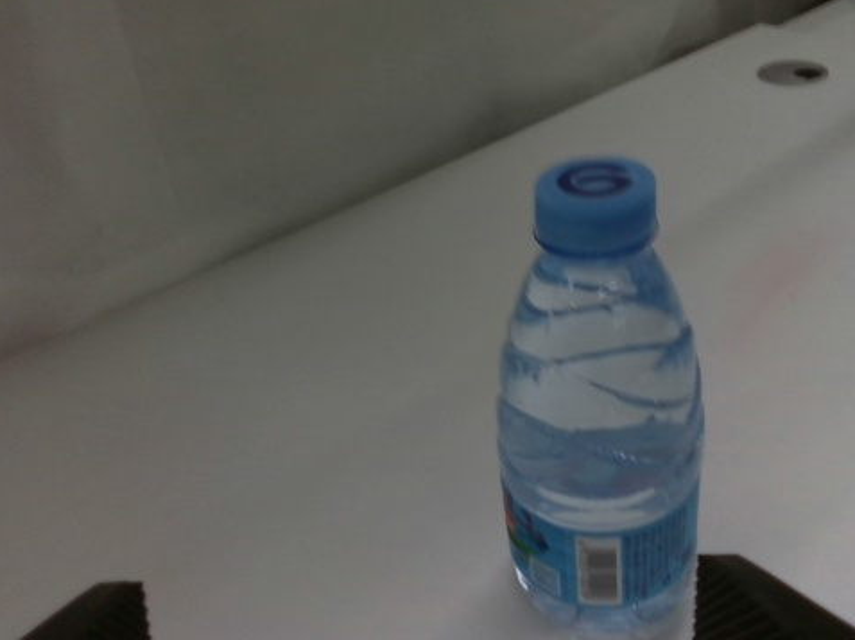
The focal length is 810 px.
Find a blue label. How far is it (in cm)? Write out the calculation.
Pixel: (599, 569)
Edge pixels: (511, 549), (694, 544)
Size in pixels = sqrt((694 - 511)^2 + (549 - 544)^2) = 183 px
True size ≈ 5.8 cm
Distance = focal length * true size / size in pixels = 810 * 5.8 / 183 = 25.7 cm
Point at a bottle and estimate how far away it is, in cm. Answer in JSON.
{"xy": [599, 404], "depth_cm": 22.5}
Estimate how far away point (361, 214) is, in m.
0.531
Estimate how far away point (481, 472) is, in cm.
34.8
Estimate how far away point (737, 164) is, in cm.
51.3
